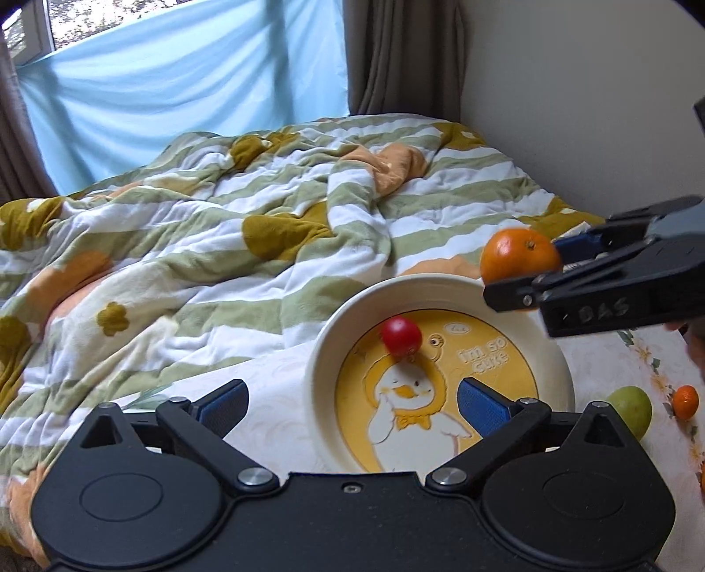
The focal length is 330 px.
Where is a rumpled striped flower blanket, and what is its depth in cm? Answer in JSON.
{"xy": [198, 247], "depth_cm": 57.1}
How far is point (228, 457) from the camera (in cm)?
6.7
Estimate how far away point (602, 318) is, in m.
0.10
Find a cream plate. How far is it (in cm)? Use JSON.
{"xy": [335, 326], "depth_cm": 24.4}
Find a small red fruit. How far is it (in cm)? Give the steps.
Location: (401, 337)
Opposite edges: (386, 348), (419, 328)
Size in pixels = √((419 − 386)² + (348 − 328)²) = 39 px
Physical size ≈ 2.9 cm
Distance from the camera = focal length × physical size / size in pixels = 330 × 2.9 / 39 = 24.5 cm
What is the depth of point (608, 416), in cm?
7.4
